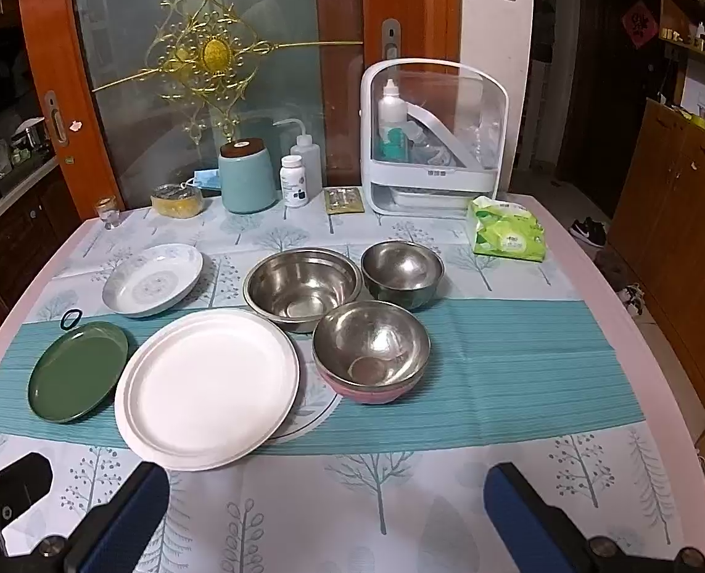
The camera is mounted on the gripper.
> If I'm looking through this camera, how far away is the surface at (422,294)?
18.5 in.
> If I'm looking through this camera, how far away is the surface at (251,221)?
27.7 in.
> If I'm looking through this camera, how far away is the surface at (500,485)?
3.9 in.
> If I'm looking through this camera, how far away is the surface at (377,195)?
27.1 in.
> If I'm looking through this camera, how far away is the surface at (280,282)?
20.3 in.
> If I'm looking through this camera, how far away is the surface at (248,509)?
11.6 in.
